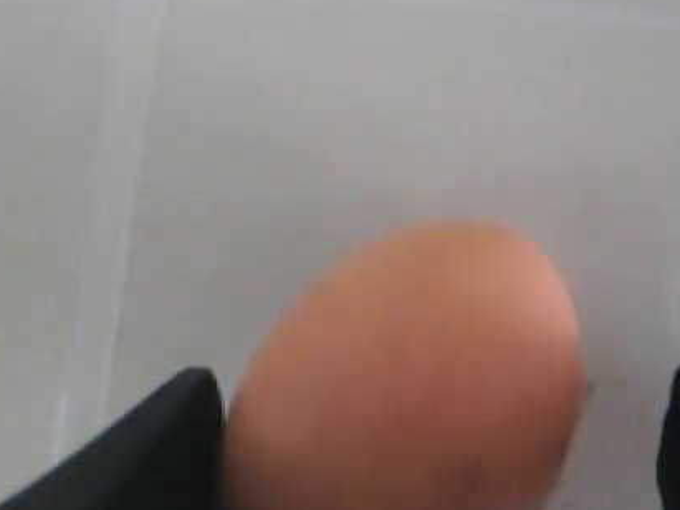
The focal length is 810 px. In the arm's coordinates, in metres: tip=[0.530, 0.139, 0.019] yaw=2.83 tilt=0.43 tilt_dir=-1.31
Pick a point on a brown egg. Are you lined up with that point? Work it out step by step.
Brown egg: pixel (406, 408)
Spot straight below the gripper: (448, 425)
Offset right in the picture ≈ -0.001 m
Offset up in the picture ≈ 0.007 m
Picture right, in the arm's axes = (cos(yaw), sin(yaw)) = (cos(2.83), sin(2.83)) = (-0.952, 0.307)
Picture up, in the arm's axes = (-sin(yaw), cos(yaw)) = (-0.307, -0.952)
Move = offset right · picture right + offset up · picture up = -0.001 · (-0.952, 0.307) + 0.007 · (-0.307, -0.952) = (-0.001, -0.007) m
Goal = tip + move = (0.530, 0.139) + (-0.001, -0.007) = (0.529, 0.132) m
Length of the move = √((-0.001)² + (-0.007)²) = 0.007 m
Lined up (within 0.02 m)? 0.007 < 0.02, so yes
